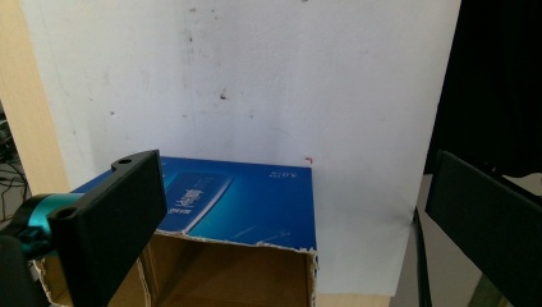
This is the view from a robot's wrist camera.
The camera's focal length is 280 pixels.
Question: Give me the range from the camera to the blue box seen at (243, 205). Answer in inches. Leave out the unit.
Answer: 10.7

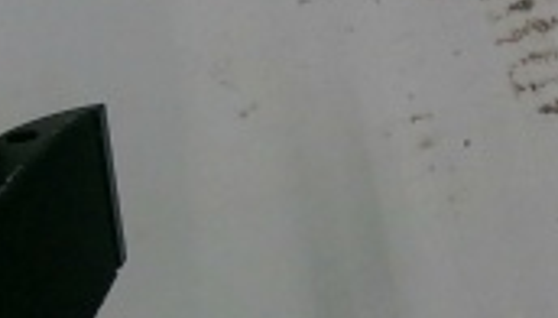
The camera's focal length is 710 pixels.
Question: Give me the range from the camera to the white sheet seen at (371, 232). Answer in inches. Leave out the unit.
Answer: 9.9

